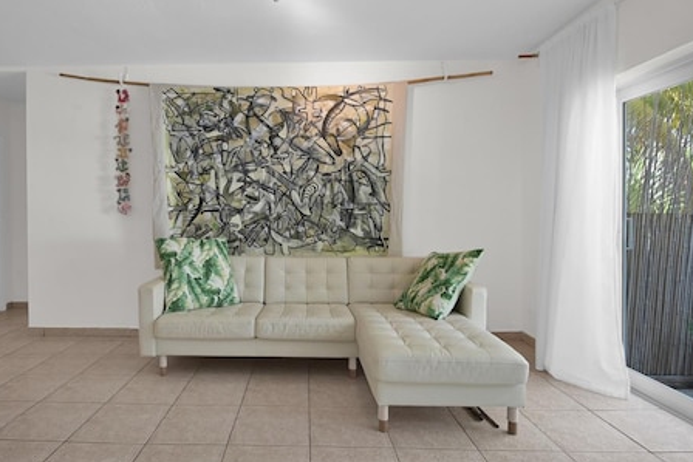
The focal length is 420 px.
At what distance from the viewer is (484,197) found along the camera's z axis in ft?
12.5

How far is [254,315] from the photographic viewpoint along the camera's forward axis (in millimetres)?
2846

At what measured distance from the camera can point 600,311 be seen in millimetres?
2829

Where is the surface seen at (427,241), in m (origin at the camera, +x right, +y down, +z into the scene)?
(0.66, 0.09, 3.76)

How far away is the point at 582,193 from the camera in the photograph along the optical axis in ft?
9.56

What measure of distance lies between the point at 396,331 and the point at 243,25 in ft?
7.42

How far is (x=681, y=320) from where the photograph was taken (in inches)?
107

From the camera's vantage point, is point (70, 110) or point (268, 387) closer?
point (268, 387)

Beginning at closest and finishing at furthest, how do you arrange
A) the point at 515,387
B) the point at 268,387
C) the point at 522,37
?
the point at 515,387 → the point at 268,387 → the point at 522,37

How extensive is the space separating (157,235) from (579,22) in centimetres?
344

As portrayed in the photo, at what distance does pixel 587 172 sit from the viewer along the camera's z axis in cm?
288

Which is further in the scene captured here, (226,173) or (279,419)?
(226,173)

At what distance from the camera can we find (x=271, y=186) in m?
3.48

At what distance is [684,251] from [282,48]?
292 cm

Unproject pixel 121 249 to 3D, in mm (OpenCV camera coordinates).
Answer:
(-2007, 164, 3544)

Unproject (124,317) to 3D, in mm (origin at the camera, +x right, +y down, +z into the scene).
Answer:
(-1984, 770, 3573)

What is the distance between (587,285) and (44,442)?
3179mm

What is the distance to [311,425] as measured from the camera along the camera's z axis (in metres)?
2.24

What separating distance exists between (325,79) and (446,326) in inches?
87.2

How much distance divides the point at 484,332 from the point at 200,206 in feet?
7.67

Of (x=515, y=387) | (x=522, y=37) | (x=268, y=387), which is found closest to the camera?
(x=515, y=387)

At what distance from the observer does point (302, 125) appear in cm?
350
